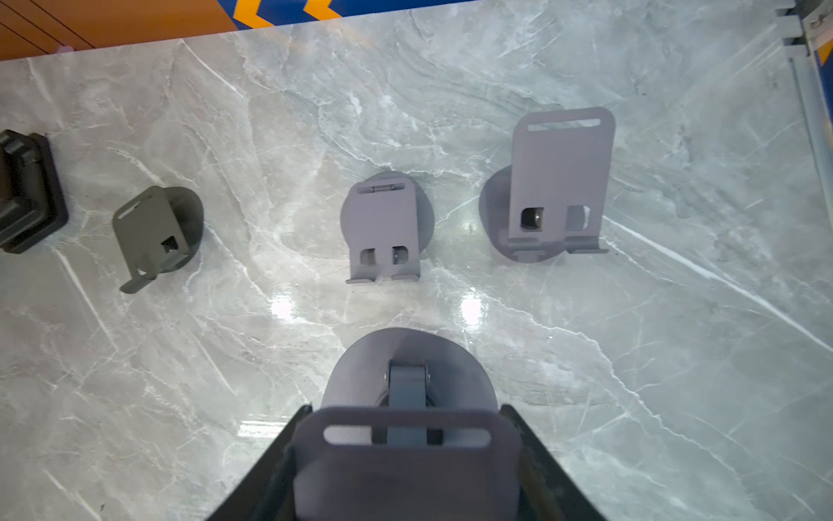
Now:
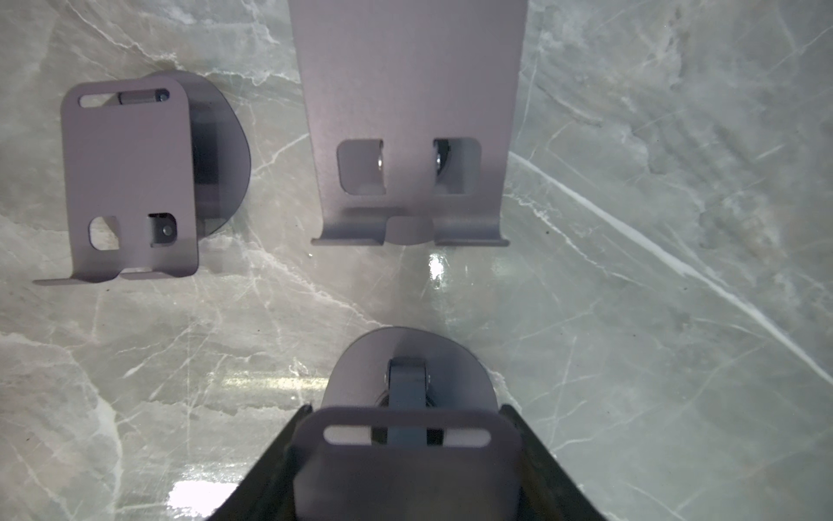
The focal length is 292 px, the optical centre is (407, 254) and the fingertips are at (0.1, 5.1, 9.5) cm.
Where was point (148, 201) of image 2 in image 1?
[393, 240]
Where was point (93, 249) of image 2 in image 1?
[362, 266]
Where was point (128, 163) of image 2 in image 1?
[382, 220]
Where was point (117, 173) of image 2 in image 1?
[376, 225]
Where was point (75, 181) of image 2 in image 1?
[352, 230]
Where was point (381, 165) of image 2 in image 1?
[538, 218]
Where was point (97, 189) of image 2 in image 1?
[366, 234]
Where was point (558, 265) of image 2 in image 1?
[625, 273]
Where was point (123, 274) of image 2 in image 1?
[377, 279]
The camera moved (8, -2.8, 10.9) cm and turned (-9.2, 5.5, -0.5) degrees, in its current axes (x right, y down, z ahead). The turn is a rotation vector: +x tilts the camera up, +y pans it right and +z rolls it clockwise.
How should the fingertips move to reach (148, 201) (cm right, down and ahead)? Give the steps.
Same point in image 1: (393, 240)
Lens distortion: small
With the camera's turn undone = (393, 240) rotated by (9.2, -5.5, 0.5) degrees = (364, 192)
Shift in x = 364 - 148 = 216 px
Pixels from centre = 364 - 407 = -43 px
Depth = (focal length * move right - pixels from centre * move ahead) / shift = (292 * 8 - (-43) * 10.9) / 216 = (2336 - (-468.7)) / 216 = 2804.7 / 216 = 13.0 cm
Right of the camera ≈ -11.5 cm
Down from the camera ≈ -2.2 cm
From the fingertips = (right, down, depth) - fingertips = (-11.5, -2.2, 13.0) - (0.1, 5.1, 9.5) = (-11.6, -7.3, 3.5) cm
Between the fingers? no
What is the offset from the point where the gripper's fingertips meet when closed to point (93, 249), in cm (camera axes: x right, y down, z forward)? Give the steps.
Same point in image 1: (362, 266)
Lens distortion: small
With the camera's turn undone = (362, 266) rotated by (9.2, -5.5, 0.5) degrees = (332, 218)
Shift in x = 332 - 93 = 239 px
Pixels from centre = 332 - 407 = -75 px
Depth = (focal length * move right - pixels from centre * move ahead) / shift = (292 * 8 - (-75) * 10.9) / 239 = (2336 - (-817.5)) / 239 = 3153.5 / 239 = 13.2 cm
Right of the camera = (x - centre x) * depth / focal length = (93 - 407) * 13.2 / 292 = -14.2 cm
Down from the camera = (y - centre y) * depth / focal length = (249 - 254) * 13.2 / 292 = -0.2 cm
From the fingertips = (right, down, depth) - fingertips = (-14.2, -0.2, 13.2) - (0.1, 5.1, 9.5) = (-14.3, -5.3, 3.7) cm
Between the fingers? no
